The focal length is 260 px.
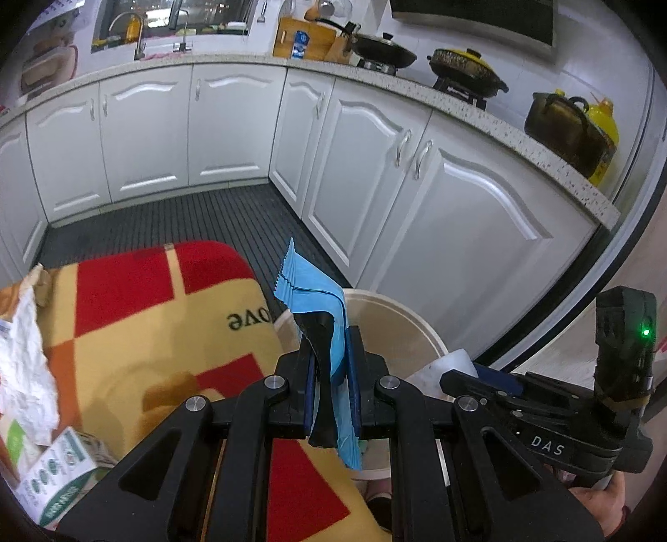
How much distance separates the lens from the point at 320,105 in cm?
82.7

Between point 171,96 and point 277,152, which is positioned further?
point 277,152

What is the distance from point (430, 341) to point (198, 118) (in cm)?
126.6

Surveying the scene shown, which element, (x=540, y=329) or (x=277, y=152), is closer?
(x=540, y=329)

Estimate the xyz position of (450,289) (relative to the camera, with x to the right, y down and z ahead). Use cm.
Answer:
(29.5, 4.3, 57.7)

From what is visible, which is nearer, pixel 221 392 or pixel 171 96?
pixel 221 392

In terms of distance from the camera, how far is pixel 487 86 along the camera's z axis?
52.2 centimetres

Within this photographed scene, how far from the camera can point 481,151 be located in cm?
41.5

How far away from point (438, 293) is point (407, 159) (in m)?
0.35

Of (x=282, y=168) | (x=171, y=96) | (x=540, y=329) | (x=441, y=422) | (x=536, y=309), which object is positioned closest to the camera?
(x=441, y=422)

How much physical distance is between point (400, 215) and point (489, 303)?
1.067 feet

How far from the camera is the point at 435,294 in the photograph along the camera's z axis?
0.62 m

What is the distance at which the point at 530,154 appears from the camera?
1.018ft

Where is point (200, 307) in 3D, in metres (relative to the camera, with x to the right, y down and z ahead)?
(-0.123, 0.033, 0.220)

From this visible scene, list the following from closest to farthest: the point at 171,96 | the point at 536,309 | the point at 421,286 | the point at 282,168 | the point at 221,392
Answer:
the point at 221,392
the point at 536,309
the point at 421,286
the point at 171,96
the point at 282,168

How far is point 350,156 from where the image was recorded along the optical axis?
0.77 m

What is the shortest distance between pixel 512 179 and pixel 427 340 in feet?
1.14

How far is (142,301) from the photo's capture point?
20.3 centimetres

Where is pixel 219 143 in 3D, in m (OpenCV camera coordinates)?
(-0.556, -0.650, 1.089)

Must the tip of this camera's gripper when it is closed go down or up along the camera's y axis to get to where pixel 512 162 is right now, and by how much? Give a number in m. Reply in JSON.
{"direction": "up", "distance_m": 0.245}

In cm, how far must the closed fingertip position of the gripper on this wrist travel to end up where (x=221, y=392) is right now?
11.2

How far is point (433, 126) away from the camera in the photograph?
491 millimetres

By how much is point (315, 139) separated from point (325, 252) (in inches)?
19.06

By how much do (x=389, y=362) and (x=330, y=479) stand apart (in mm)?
301

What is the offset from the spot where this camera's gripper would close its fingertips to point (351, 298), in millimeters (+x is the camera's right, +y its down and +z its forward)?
(32, 3, 244)

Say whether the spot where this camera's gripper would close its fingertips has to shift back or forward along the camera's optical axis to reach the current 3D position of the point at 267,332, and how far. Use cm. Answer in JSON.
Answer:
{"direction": "forward", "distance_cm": 9.5}

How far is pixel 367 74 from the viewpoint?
0.57m
